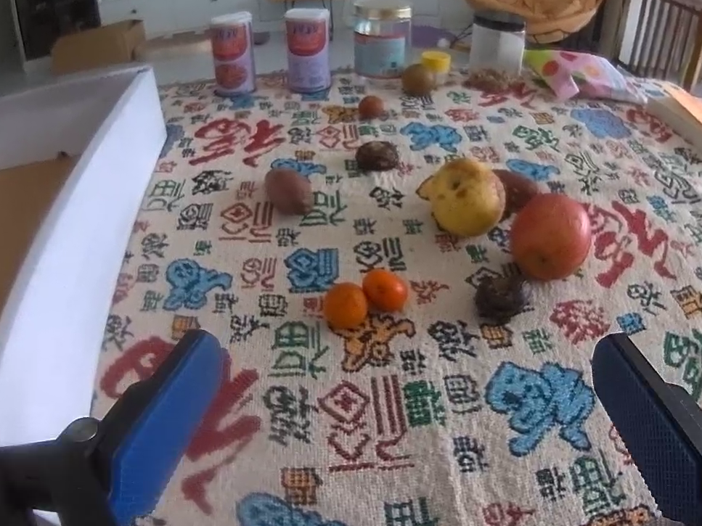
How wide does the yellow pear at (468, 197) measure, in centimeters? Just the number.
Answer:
6.3
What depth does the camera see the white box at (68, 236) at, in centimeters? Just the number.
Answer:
24.2
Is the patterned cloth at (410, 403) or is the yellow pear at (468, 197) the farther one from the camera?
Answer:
yellow pear
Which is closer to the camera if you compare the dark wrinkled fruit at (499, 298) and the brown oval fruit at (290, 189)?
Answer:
dark wrinkled fruit
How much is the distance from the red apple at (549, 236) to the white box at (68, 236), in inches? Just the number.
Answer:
13.5
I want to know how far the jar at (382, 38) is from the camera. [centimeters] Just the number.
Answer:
61.0
